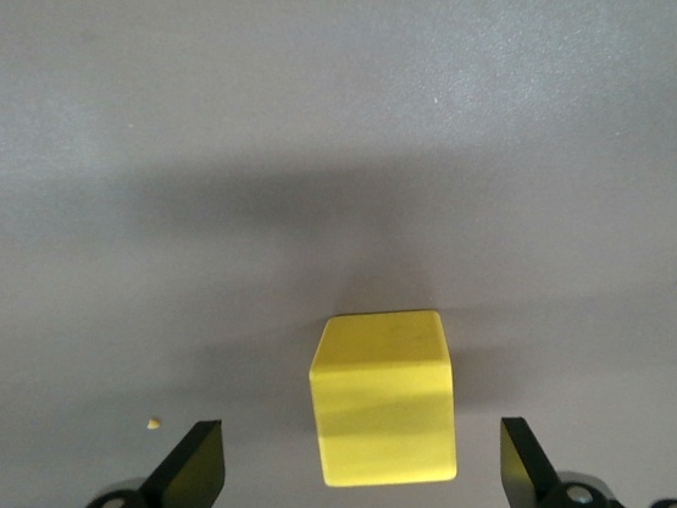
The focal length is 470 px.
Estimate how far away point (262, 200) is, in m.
0.197
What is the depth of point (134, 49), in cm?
18.1
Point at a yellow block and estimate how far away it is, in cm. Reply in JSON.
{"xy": [381, 375], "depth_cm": 16.7}
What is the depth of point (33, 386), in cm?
22.1
